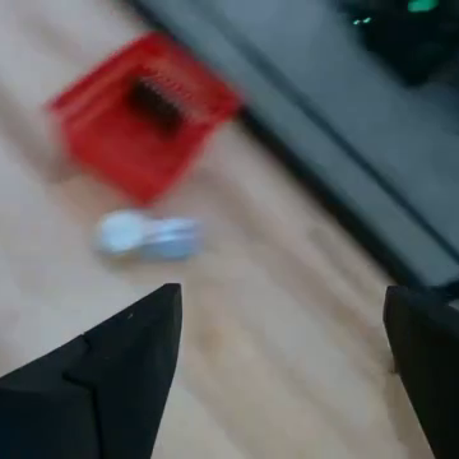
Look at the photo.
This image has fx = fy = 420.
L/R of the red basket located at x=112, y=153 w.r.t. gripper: left
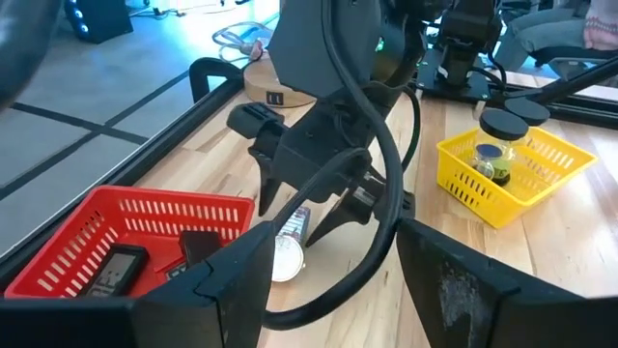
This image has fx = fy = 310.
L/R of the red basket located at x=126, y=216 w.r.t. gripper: left
